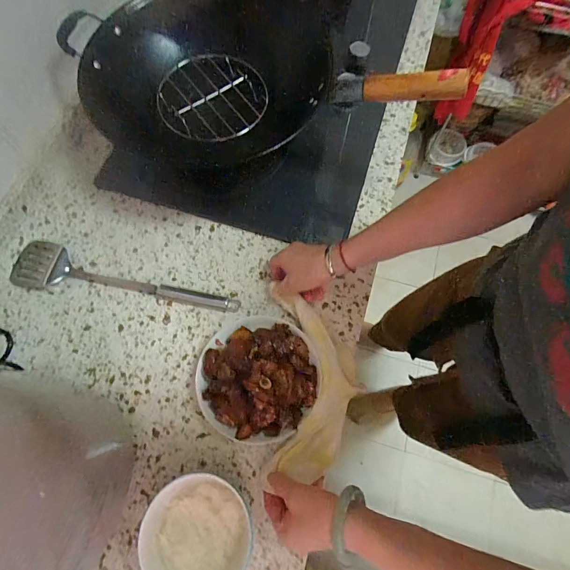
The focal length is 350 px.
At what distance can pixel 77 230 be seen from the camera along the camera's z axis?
1.932 ft

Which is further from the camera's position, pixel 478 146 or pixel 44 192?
pixel 478 146

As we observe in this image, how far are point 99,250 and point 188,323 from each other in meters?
0.199

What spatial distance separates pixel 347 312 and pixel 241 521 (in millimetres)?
306

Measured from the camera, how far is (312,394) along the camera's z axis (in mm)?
461

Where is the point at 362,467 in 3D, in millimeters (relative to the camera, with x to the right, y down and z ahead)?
(261, 617, 1189)

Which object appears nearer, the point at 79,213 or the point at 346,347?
the point at 346,347

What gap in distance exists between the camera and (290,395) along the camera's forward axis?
0.444 meters

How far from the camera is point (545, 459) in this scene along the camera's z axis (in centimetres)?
35.2

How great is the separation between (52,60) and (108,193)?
214mm

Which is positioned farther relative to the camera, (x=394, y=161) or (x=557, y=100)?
(x=557, y=100)

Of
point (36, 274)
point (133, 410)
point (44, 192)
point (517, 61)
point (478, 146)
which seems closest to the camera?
point (133, 410)

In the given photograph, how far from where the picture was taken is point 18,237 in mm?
578

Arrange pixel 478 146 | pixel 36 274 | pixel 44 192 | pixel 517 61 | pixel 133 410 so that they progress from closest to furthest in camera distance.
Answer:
pixel 133 410 < pixel 36 274 < pixel 44 192 < pixel 517 61 < pixel 478 146

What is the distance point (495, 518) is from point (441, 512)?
0.490ft

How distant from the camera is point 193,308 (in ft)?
1.778

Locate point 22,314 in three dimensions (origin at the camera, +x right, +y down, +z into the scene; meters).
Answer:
(-0.400, 0.045, 0.536)

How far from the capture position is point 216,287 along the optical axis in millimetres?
552

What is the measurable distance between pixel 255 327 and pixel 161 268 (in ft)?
0.621

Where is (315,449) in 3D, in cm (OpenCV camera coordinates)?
(3.9, 21.3, 45.7)

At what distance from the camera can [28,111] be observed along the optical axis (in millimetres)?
565

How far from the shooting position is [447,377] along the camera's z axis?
519mm

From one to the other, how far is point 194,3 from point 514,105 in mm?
1091
